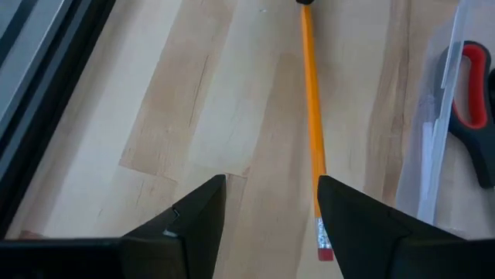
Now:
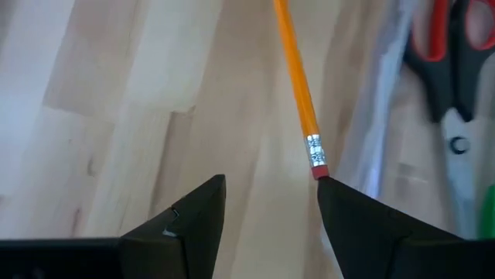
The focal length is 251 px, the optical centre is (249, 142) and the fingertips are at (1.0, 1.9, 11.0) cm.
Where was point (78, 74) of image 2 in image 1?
[149, 139]
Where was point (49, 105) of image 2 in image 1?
[123, 165]
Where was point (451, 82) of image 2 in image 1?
out of view
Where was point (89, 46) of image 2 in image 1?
[159, 115]
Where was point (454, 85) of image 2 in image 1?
out of view
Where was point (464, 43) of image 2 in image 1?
out of view
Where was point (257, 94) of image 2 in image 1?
[304, 158]
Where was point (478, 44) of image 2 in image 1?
out of view
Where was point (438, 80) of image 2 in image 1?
[483, 147]
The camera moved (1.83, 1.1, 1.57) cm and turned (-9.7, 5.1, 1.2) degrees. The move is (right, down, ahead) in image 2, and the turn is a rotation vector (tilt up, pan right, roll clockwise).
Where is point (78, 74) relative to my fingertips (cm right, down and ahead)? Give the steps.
Same point in image 1: (149, 139)
Lens distortion: small
Corrected for the turn = (149, 139) rotated by (9.7, -5.1, -1.2) degrees = (120, 97)
Shift in x = 120 − 78 = 42 px
Pixels from centre = 120 − 249 = -129 px
Depth = (focal length × move right − pixels from centre × move ahead) / shift = (251 × 1.83 − (-129) × 1.57) / 42 = (459.33 − (-202.53)) / 42 = 661.86 / 42 = 15.8 cm
Right of the camera = (x − centre x) × depth / focal length = (78 − 249) × 15.8 / 251 = -10.8 cm
Down from the camera = (y − centre y) × depth / focal length = (74 − 142) × 15.8 / 251 = -4.3 cm
Offset = (right, down, depth) − fingertips = (-10.8, -4.3, 15.8) − (1.0, 1.9, 11.0) = (-11.8, -6.2, 4.8) cm
Between the fingers? no
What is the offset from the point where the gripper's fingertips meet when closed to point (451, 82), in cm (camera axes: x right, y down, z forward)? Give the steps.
Same point in image 1: out of view, so can't triangulate
Depth ≈ 15.4 cm
Right of the camera = (x − centre x) × depth / focal length = (451 − 249) × 15.4 / 251 = 12.4 cm
Down from the camera = (y − centre y) × depth / focal length = (82 − 142) × 15.4 / 251 = -3.7 cm
Offset = (right, down, depth) − fingertips = (12.4, -3.7, 15.4) − (1.0, 1.9, 11.0) = (11.4, -5.6, 4.4) cm
Between the fingers? no
